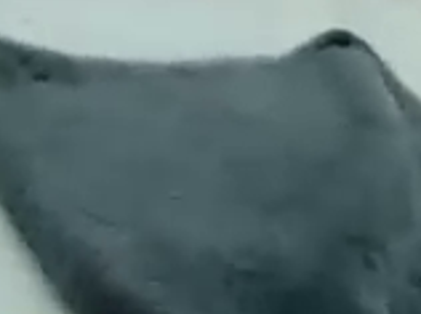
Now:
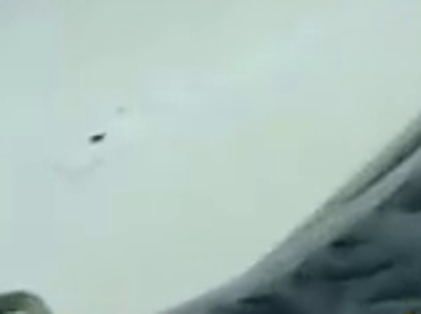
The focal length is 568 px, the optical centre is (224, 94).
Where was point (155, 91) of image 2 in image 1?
[72, 15]
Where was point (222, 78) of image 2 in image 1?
[114, 21]
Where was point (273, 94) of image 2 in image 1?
[137, 35]
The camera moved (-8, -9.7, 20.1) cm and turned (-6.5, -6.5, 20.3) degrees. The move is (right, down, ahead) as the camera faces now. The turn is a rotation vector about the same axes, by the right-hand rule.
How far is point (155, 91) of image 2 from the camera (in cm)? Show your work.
Same point in image 1: (72, 15)
Lens distortion: too large to triangulate
Depth ≈ 38.6 cm
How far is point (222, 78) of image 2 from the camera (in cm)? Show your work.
Same point in image 1: (114, 21)
Lens distortion: small
With the camera's turn undone = (114, 21) rotated by (6.5, 6.5, -20.3) degrees = (147, -11)
Shift in y = -11 − 78 = -89 px
Pixels from centre = -11 − 94 = -105 px
Depth = (focal length × move down − pixels from centre × move ahead) / shift = (568 × (-9.7) − (-105) × 20.1) / (-89) = (-5509.6 − (-2110.5)) / (-89) = -3399.1 / (-89) = 38.2 cm
